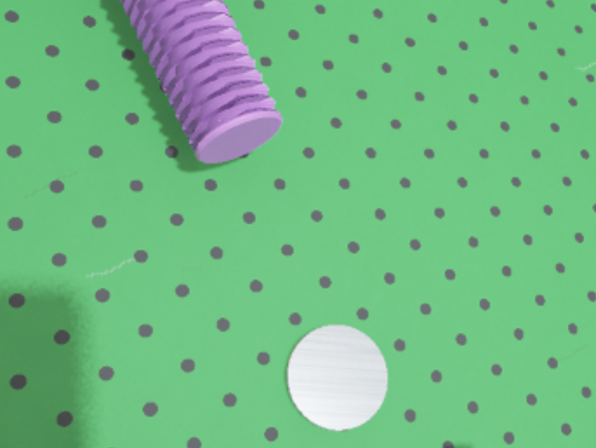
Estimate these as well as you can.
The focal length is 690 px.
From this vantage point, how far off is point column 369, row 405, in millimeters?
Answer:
146 mm.
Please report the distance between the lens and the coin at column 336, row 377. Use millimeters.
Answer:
The depth is 146 mm.
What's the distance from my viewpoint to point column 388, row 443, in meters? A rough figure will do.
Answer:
I'd estimate 0.15 m.
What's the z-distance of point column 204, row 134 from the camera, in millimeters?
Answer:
Roughly 139 mm from the viewpoint.
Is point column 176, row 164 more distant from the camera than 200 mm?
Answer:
Nope
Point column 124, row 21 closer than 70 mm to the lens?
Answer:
Nope
